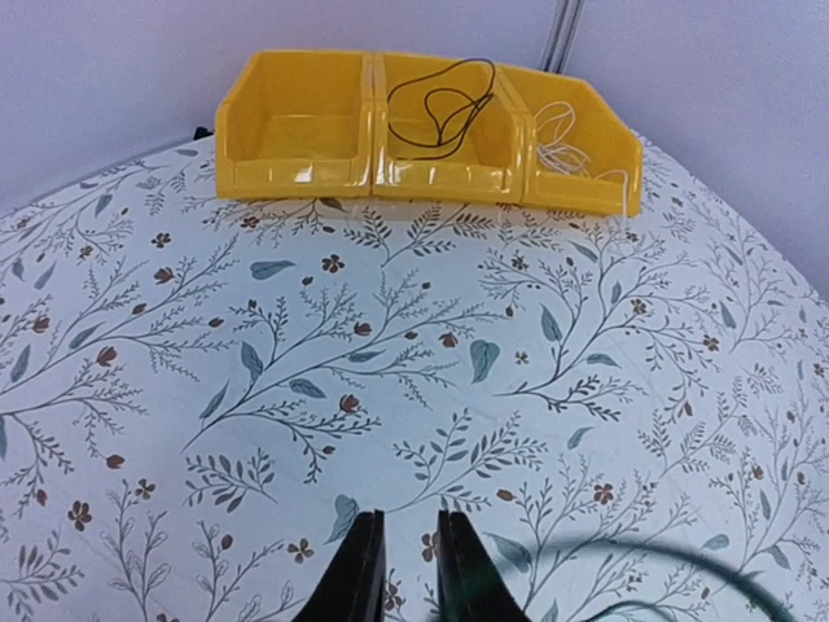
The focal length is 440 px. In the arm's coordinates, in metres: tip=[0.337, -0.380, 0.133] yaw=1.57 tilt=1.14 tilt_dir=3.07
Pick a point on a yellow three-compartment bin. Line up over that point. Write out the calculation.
Yellow three-compartment bin: pixel (303, 119)
Spot straight below the gripper: (375, 571)
Error right in the image ~ -0.096 m
Error up in the image ~ 0.403 m
Image right, in the arm's axes = (cos(yaw), sin(yaw)) = (cos(1.57), sin(1.57)) = (0.001, 1.000)
Image up, in the arm's axes = (-sin(yaw), cos(yaw)) = (-1.000, 0.001)
Move = error right * image right + error up * image up = -0.096 * (0.001, 1.000) + 0.403 * (-1.000, 0.001) = (-0.403, -0.096) m
Goal = tip + move = (0.337, -0.380) + (-0.403, -0.096) = (-0.066, -0.476) m
Distance to move = sqrt((-0.403)**2 + (-0.096)**2) = 0.414 m
Already lined up (within 0.02 m)? 0.414 >= 0.02, so no
